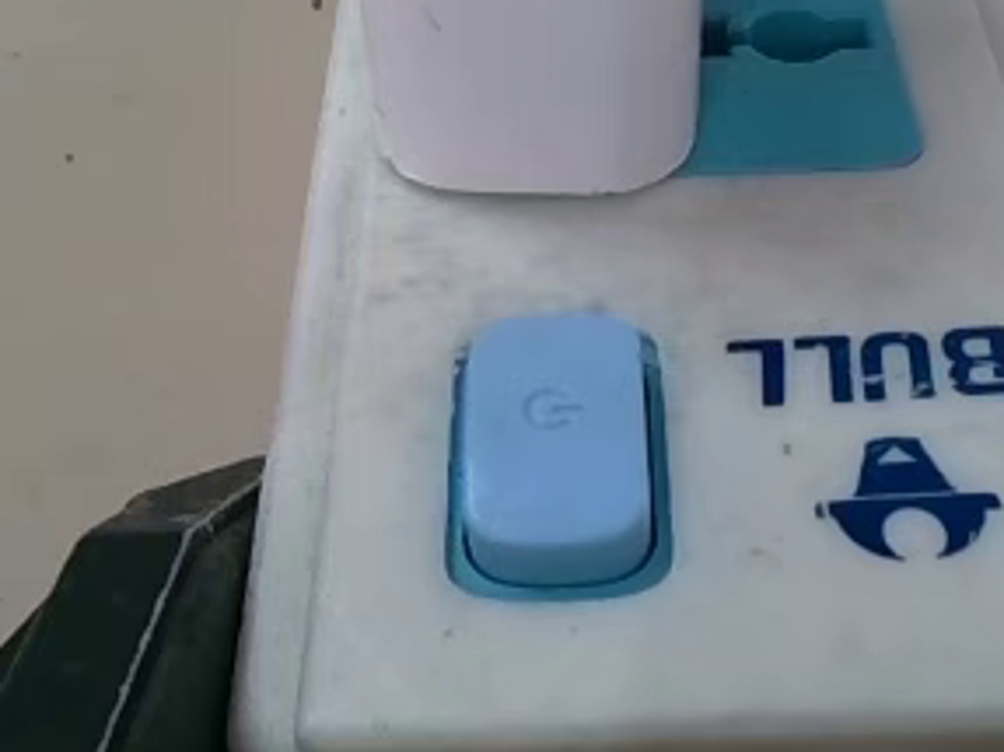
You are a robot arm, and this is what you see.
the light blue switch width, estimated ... 0.5 inches
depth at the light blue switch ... 3.0 inches
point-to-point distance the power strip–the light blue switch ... 0.9 inches
